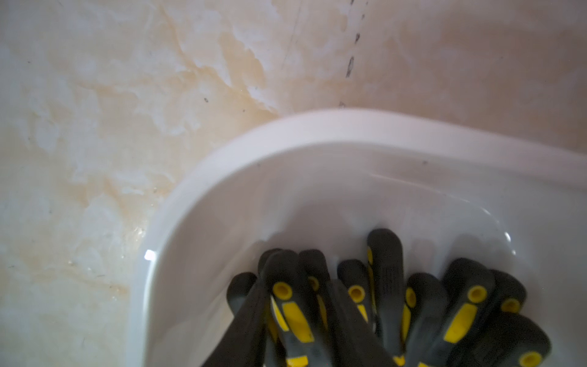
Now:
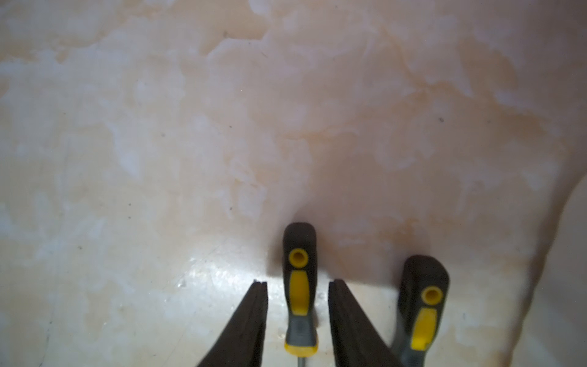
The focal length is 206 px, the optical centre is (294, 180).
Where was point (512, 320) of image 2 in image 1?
hidden
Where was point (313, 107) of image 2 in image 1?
[102, 63]
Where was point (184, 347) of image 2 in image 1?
out of view
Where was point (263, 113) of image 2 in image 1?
[59, 57]
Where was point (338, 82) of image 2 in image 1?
[123, 46]
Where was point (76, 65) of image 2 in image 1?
out of view
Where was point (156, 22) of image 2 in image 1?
out of view
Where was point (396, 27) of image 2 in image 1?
[172, 9]
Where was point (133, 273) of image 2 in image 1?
out of view
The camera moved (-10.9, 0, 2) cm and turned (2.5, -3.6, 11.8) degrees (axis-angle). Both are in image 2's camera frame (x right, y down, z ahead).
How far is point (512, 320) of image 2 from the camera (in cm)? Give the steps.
Match in image 1: hidden, so can't triangulate
Estimated depth ≈ 9.9 cm
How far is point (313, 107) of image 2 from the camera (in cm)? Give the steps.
Match in image 1: (102, 63)
Lens distortion: small, but non-square pixels can throw off triangulation
Estimated depth ≈ 9.3 cm
